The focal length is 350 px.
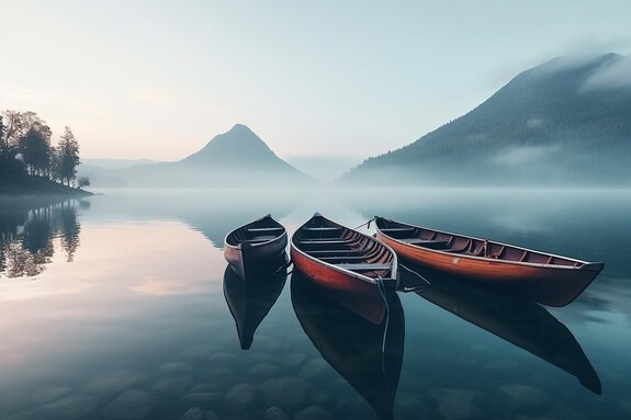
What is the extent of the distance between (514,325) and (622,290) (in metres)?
9.28

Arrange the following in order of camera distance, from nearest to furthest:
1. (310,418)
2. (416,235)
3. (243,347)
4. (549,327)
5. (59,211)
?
1. (310,418)
2. (243,347)
3. (549,327)
4. (416,235)
5. (59,211)

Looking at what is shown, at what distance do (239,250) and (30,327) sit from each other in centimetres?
837

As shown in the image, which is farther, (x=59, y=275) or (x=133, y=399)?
(x=59, y=275)

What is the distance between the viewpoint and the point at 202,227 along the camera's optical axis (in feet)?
150

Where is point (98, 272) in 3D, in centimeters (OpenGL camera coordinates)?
(-1358, -393, -2135)

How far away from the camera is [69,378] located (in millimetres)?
9237

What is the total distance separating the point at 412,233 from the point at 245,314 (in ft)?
53.5

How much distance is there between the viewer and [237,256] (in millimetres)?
16870

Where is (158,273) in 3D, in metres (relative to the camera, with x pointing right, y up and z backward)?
(-9.79, -3.99, -21.38)

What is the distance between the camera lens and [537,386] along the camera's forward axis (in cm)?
921

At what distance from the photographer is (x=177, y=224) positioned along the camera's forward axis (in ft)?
160

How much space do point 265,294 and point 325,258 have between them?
3.55 meters

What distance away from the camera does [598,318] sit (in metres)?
14.3

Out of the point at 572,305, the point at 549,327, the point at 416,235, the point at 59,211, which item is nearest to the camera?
the point at 549,327

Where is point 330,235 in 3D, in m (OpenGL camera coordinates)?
(1.14, -1.92, -25.95)

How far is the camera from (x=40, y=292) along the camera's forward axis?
16.9 m

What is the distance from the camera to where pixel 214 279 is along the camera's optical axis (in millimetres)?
20225

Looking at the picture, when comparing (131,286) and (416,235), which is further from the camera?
(416,235)

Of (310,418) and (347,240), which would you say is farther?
(347,240)

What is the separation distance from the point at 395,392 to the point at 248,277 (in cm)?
1050

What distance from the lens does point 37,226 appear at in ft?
137

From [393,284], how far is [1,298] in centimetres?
1766
